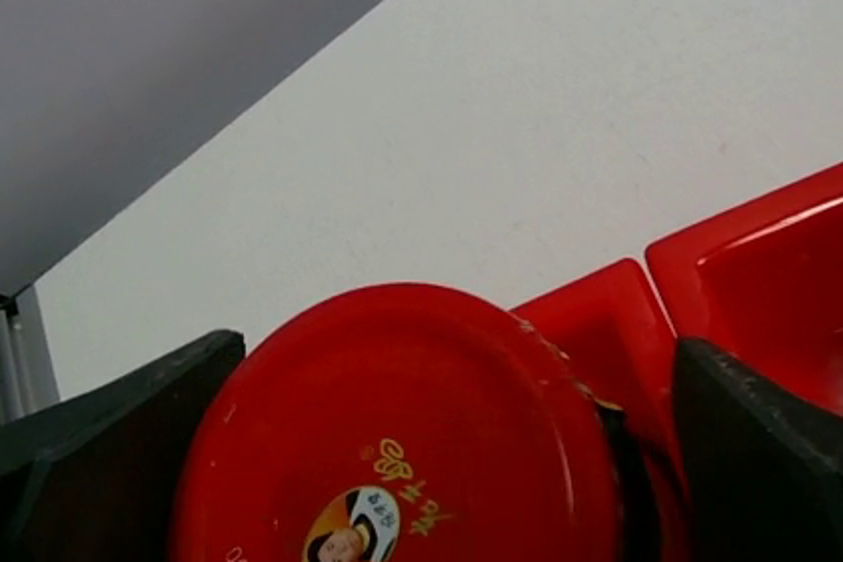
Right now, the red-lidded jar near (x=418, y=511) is 7 cm from the gripper tips.
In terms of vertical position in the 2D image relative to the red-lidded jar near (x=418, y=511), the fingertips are further up.
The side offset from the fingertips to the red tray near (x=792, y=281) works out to 7 cm right.
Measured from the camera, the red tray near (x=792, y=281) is 17 cm away.
